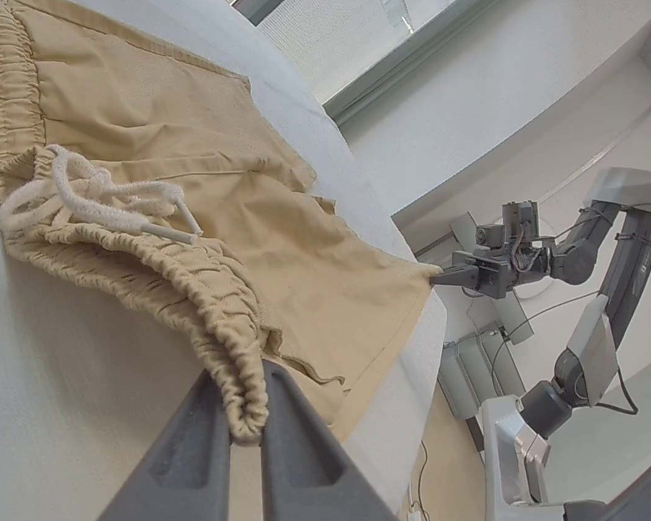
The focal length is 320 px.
Input: Of the two, point (488,58) and point (496,251), which is closest to the camera?
Output: Point (496,251) is closer to the camera.
Input: depth from camera for point (258,185)
Output: Roughly 29.5 cm.
Input: Give the 3D distance separating point (519,341) and point (488,58).
Output: Looks like 195.6 cm.
Input: In terms of distance to the camera, which is greater: point (519,341) or point (256,130)?
Output: Point (519,341) is further.
Input: Could you tell me how far apart point (258,185) and point (317,224) really are?
Output: 9.6 cm
